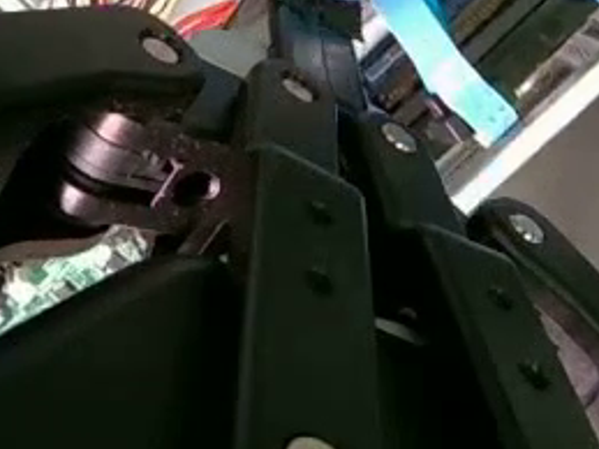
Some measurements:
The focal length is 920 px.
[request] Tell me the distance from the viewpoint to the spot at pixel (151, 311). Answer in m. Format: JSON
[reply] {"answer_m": 0.082}
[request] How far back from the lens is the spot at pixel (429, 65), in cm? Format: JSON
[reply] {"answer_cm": 16.7}
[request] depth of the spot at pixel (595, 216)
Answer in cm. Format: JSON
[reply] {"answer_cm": 26.7}
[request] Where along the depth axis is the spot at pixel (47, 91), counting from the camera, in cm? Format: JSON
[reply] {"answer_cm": 9.5}
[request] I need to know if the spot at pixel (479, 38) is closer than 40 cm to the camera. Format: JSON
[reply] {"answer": true}
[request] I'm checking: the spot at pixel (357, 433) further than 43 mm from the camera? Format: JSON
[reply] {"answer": true}
